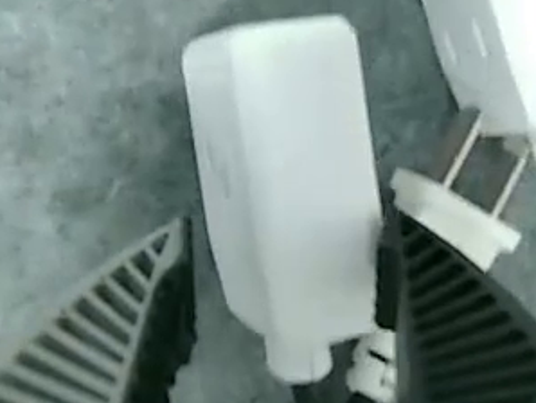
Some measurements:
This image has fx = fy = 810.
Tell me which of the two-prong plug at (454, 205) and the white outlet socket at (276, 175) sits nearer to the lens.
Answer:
The white outlet socket
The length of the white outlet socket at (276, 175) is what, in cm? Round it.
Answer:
Roughly 6 centimeters
